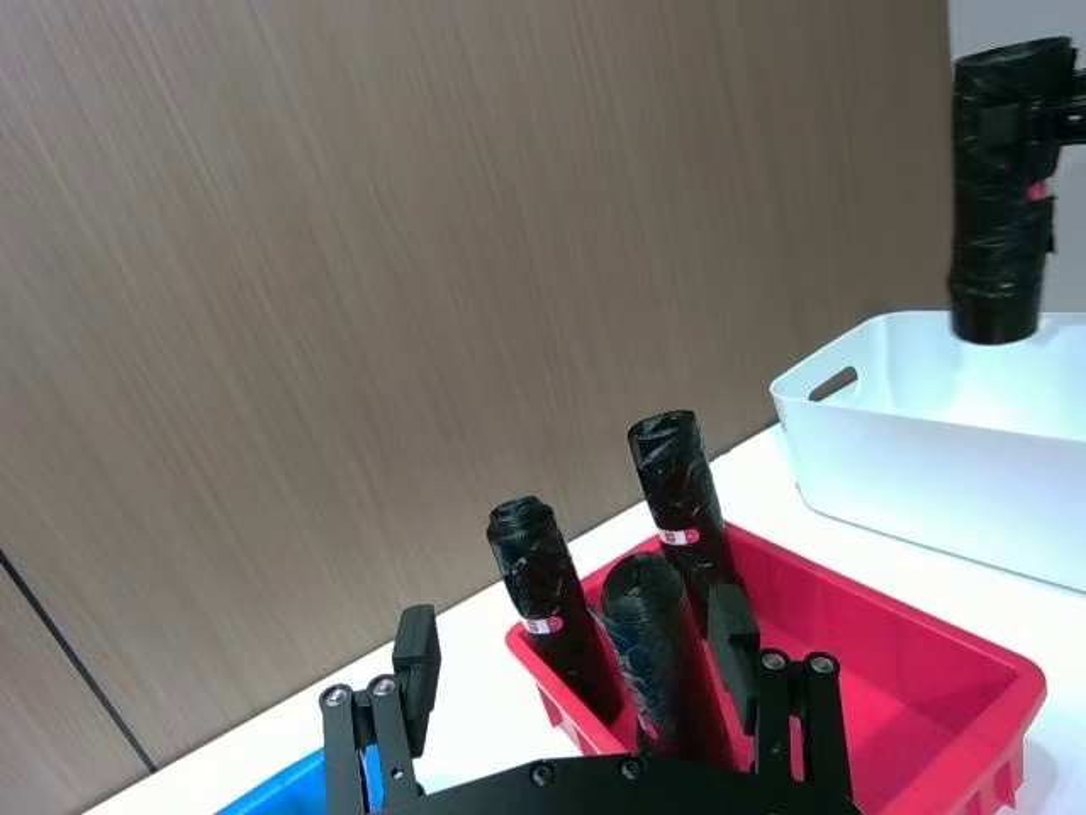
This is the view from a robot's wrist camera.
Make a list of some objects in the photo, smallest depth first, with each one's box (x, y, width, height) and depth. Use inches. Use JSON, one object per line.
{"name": "red plastic bin", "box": [506, 526, 539, 289], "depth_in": 13.8}
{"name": "white plastic bin", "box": [770, 312, 316, 279], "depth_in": 17.6}

